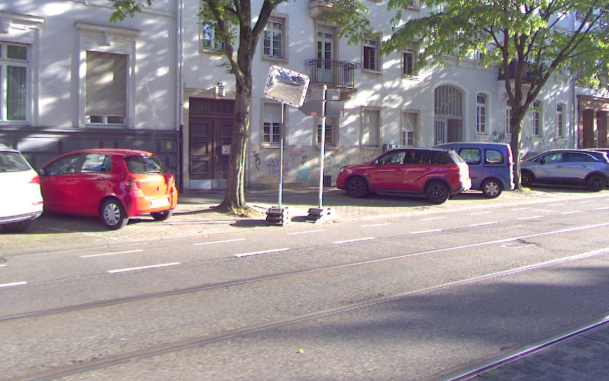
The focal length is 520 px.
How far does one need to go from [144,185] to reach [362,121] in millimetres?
13633

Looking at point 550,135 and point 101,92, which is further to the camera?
point 550,135

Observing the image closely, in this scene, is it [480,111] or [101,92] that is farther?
[480,111]

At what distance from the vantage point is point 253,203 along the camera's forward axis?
45.9 feet

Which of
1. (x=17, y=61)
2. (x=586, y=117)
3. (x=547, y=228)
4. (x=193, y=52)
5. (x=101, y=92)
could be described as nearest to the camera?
(x=547, y=228)

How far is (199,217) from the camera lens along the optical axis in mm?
11732

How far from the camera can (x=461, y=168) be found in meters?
16.1

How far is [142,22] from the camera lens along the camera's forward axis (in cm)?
1587

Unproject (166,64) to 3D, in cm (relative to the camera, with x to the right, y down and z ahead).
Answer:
(-451, -394, 1646)

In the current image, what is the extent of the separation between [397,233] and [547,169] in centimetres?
1487

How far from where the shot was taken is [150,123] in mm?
16270

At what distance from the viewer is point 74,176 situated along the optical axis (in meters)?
10.4

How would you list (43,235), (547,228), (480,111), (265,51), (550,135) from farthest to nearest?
(550,135), (480,111), (265,51), (547,228), (43,235)

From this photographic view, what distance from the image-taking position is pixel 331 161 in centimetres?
2119

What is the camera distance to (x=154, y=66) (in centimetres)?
1623

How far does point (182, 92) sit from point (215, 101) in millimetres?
3907

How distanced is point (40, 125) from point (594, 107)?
34451 millimetres

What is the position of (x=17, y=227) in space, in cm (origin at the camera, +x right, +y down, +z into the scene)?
(-538, 67, 952)

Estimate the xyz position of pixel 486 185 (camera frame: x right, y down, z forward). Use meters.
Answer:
(6.05, -0.19, 18.06)

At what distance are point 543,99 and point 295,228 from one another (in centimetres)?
2540

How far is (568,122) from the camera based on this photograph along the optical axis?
109ft

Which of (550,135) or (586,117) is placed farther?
(586,117)

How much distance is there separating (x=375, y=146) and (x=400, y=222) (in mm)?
11019
